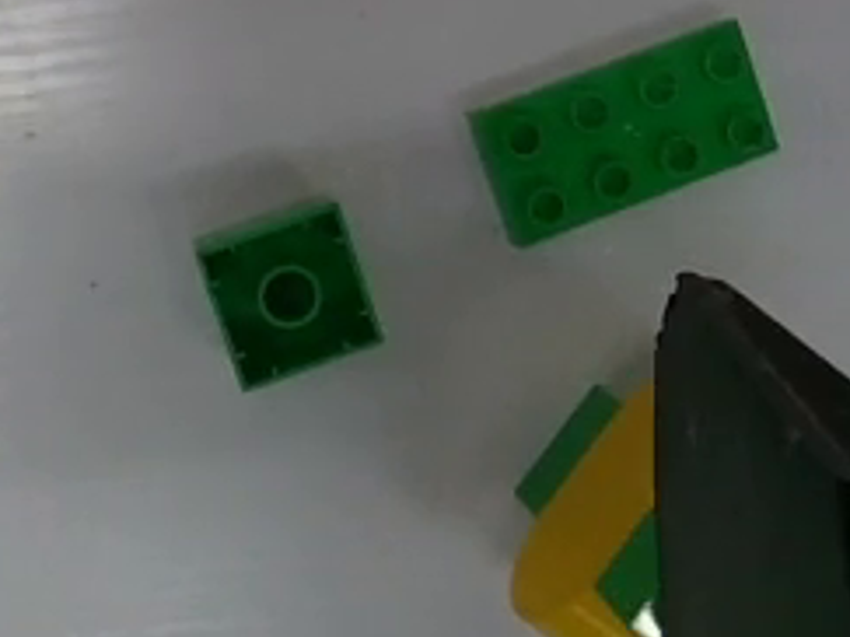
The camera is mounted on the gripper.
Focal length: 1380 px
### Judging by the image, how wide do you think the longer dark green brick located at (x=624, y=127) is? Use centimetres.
Just about 3.2 centimetres.

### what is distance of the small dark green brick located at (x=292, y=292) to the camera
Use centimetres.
It's roughly 28.9 centimetres from the lens.

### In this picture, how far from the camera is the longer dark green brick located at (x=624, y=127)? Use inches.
Its depth is about 11.9 inches.

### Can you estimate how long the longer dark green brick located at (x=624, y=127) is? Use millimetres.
About 64 millimetres.

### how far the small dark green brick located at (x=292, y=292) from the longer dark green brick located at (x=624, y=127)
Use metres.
My estimate is 0.082 metres.

